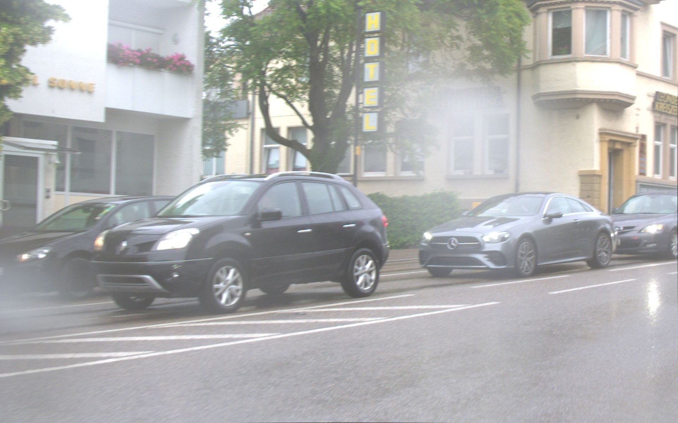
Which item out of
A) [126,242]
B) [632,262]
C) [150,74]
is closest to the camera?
[126,242]

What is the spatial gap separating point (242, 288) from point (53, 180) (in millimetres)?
15888

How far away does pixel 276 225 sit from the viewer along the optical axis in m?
14.8

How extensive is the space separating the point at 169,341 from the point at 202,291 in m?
2.98

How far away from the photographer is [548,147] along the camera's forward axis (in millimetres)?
39428

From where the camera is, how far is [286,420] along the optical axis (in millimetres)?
7616

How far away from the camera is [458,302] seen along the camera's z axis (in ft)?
49.3

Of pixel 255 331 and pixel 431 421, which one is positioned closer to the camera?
pixel 431 421

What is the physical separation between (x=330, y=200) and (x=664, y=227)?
10446 mm

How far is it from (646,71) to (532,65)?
3621mm

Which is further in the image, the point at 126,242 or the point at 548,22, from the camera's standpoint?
the point at 548,22

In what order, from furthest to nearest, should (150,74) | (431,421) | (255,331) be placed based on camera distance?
1. (150,74)
2. (255,331)
3. (431,421)

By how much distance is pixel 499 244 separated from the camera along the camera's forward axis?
19611 millimetres

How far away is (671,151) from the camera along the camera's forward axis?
42.4 meters

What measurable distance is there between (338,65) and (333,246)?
22.6 meters

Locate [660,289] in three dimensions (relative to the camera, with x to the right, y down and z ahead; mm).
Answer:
(4525, 1151, 16902)

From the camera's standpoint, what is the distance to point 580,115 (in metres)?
38.7

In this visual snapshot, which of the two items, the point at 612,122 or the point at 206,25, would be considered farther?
the point at 612,122

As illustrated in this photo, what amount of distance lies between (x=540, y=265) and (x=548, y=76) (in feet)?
65.8

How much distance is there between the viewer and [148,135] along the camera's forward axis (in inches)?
1354

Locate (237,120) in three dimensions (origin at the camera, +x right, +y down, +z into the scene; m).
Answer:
(-3.30, -2.86, 40.15)

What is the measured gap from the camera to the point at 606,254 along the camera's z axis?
21.9 meters

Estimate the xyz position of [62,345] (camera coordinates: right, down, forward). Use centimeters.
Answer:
(-245, 123, 1081)
